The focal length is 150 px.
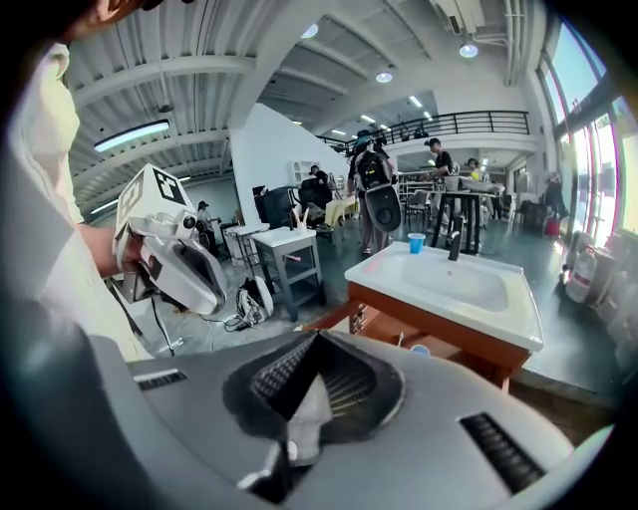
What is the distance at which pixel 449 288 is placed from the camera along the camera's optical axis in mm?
357

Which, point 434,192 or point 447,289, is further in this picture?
point 434,192

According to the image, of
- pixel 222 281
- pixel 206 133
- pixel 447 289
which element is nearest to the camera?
pixel 222 281

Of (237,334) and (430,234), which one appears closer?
(237,334)

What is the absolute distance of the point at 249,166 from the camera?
2481mm

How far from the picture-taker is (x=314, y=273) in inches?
53.59

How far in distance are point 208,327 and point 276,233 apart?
124.4cm

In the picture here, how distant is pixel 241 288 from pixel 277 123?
161.75 inches

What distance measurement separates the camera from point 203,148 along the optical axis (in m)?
2.704

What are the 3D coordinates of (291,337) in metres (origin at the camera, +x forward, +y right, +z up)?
(0.093, -0.020, -0.056)

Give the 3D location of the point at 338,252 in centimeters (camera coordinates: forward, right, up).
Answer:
(222.4, 26.5, 3.2)

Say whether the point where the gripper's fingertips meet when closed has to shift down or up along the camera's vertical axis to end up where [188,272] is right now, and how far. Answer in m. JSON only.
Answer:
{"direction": "up", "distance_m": 0.036}

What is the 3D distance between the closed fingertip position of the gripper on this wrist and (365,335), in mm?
668

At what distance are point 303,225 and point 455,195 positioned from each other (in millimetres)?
1594

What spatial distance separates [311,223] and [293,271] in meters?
1.307

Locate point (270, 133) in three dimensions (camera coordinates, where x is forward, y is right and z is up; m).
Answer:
(2.990, -1.225, 2.961)

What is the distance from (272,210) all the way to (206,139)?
2.043m

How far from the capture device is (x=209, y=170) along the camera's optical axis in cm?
377.3

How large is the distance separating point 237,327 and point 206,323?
1.502 feet

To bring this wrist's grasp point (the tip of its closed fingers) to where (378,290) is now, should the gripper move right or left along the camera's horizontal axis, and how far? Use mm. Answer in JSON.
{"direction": "right", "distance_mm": 183}

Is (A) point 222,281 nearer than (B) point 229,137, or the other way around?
(A) point 222,281

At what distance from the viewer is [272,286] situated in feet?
5.821

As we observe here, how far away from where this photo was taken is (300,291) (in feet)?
4.894

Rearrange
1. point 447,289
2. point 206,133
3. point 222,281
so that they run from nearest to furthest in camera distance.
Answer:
point 222,281, point 447,289, point 206,133

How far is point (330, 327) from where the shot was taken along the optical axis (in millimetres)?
483

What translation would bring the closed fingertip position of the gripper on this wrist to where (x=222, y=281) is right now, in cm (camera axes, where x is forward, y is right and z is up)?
(4.4, -10.3, 2.3)

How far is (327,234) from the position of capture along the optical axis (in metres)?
2.679
